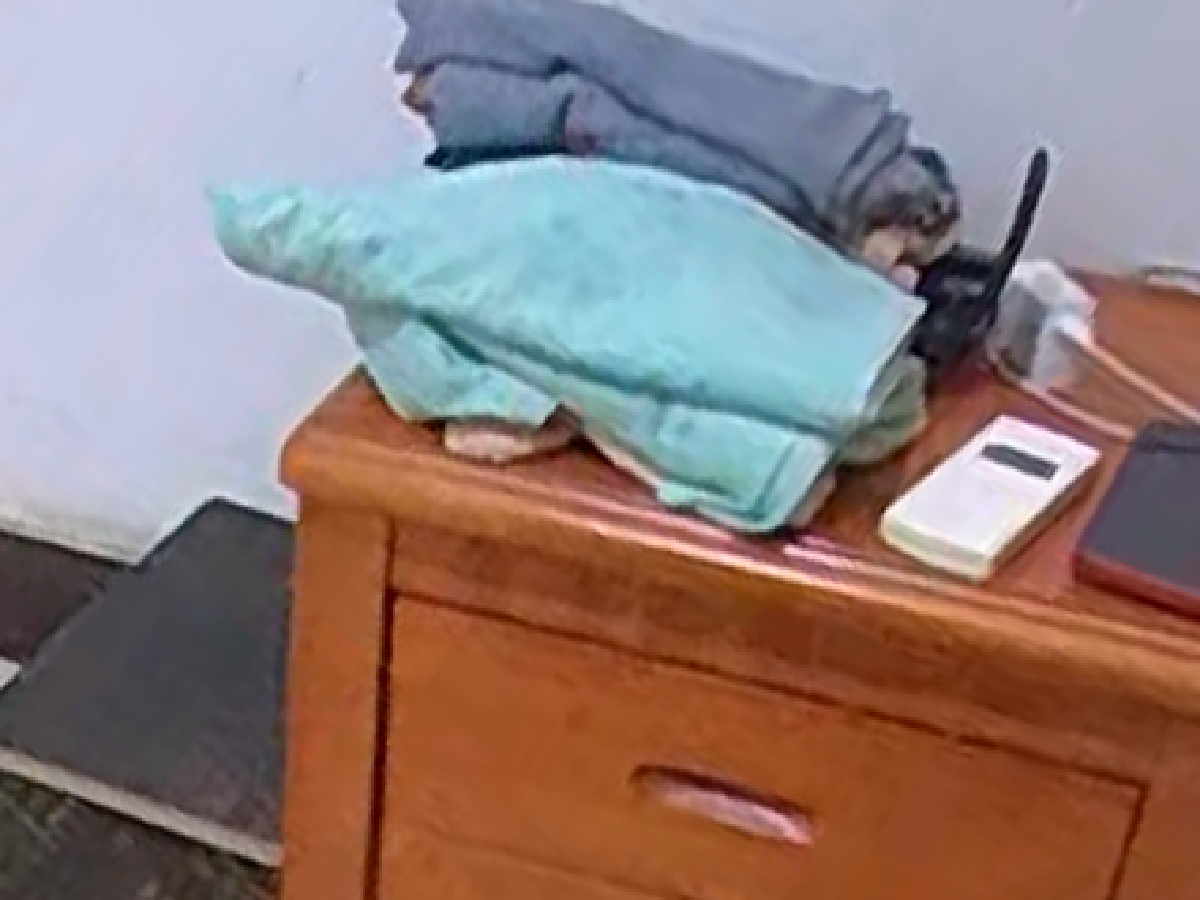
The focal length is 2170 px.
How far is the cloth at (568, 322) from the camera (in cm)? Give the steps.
Endpoints: (217, 186), (922, 427)
Actual size ≈ 36.7 cm
Size in the image = sqrt((922 - 217)^2 + (427 - 186)^2) = 745 px
Distance = focal length * actual size / size in the image = 2170 * 36.7 / 745 = 106.9 cm
